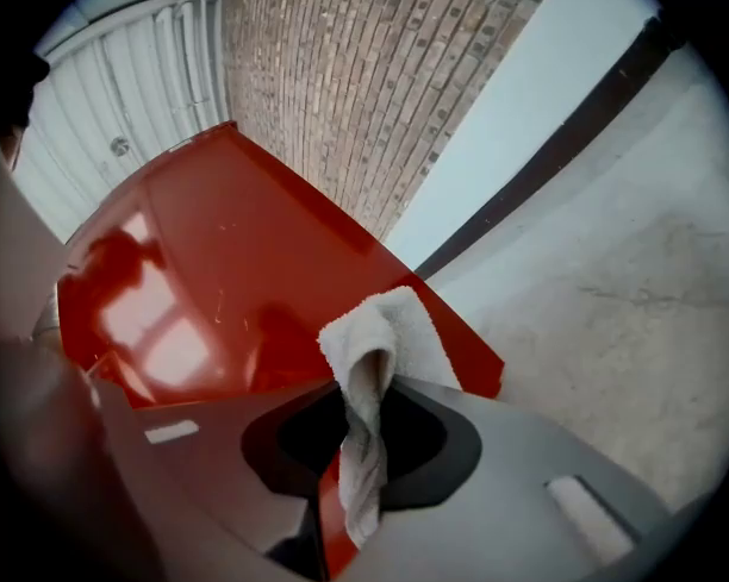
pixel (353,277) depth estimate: 14.7 centimeters
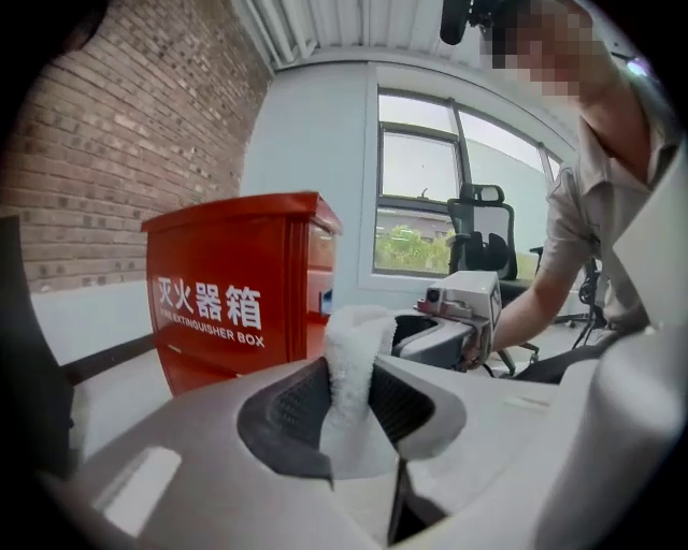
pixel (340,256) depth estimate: 113.8 centimeters
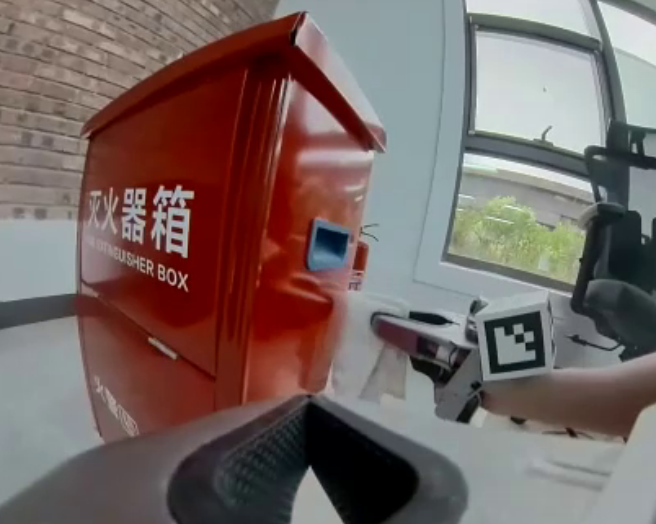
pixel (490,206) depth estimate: 120.0 centimeters
